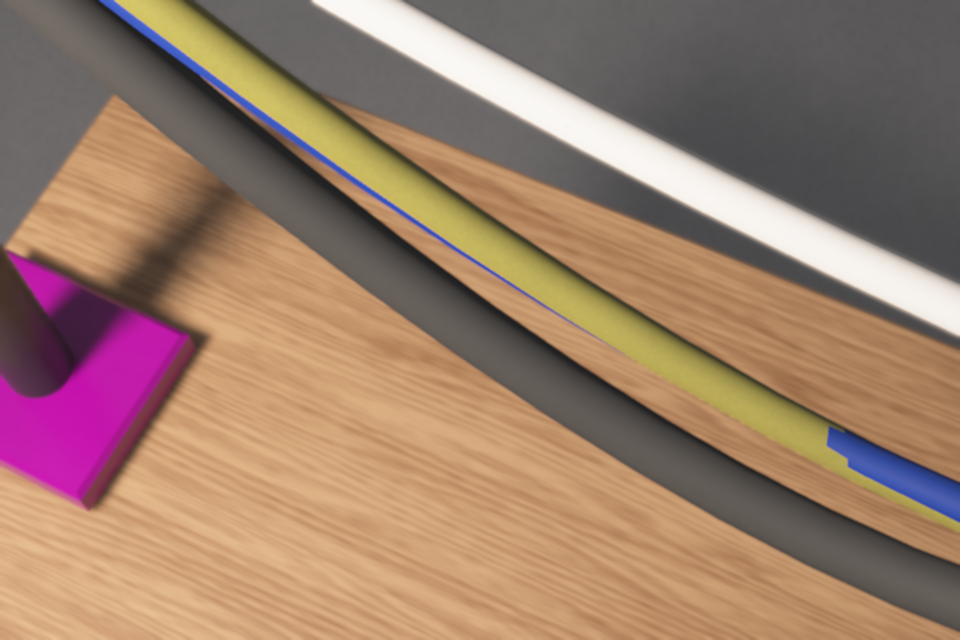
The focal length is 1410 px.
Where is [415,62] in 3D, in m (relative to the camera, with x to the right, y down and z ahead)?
(-0.072, -0.286, 1.571)

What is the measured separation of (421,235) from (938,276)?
0.330 meters

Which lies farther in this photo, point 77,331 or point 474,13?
point 474,13

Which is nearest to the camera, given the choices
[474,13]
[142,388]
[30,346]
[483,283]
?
[30,346]

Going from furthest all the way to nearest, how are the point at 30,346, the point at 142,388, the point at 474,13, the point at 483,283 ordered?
the point at 474,13, the point at 483,283, the point at 142,388, the point at 30,346

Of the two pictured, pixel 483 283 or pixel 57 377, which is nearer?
pixel 57 377

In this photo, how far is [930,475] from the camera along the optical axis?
0.758 ft

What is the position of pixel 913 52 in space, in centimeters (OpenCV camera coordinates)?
(48.0, -29.6, 156.6)

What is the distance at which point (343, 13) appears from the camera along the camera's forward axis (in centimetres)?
19.0

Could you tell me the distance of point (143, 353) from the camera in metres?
0.468

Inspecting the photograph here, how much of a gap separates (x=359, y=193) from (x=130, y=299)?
8.9cm

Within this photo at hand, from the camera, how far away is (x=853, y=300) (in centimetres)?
143.3

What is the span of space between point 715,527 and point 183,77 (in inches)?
10.67

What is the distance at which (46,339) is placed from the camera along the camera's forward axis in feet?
1.441

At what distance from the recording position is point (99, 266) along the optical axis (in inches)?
19.67

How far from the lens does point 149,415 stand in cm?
47.0

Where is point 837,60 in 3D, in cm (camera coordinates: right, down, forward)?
(39.5, -28.7, 156.3)

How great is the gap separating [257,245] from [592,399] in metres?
0.260

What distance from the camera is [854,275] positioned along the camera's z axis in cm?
18.5

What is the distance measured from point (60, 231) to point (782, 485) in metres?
0.320

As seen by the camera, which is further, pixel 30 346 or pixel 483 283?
pixel 483 283

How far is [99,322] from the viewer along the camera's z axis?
1.552 ft

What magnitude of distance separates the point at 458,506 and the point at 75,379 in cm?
13.2
